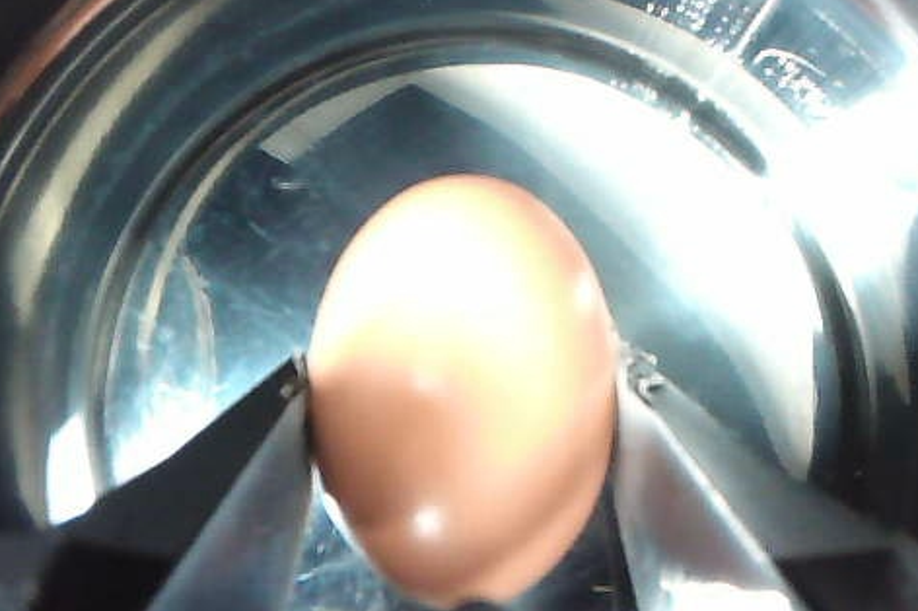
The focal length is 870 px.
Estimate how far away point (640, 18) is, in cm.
16.2
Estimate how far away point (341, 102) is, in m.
0.181
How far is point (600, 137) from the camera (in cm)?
18.0
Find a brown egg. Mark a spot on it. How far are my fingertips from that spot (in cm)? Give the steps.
Where the fingertips would meet: at (463, 377), depth ≈ 13.4 cm
Brown egg: at (463, 355), depth ≈ 10.8 cm
Forward = object depth - fingertip depth = 10.8 - 13.4 = -2.6 cm
Right of the fingertips ≈ 0.0 cm
Down from the fingertips ≈ -0.8 cm
Distance = sqrt(forward^2 + right^2 + down^2) = sqrt((-2.6)^2 + 0.0^2 + (-0.8)^2) = 2.7 cm
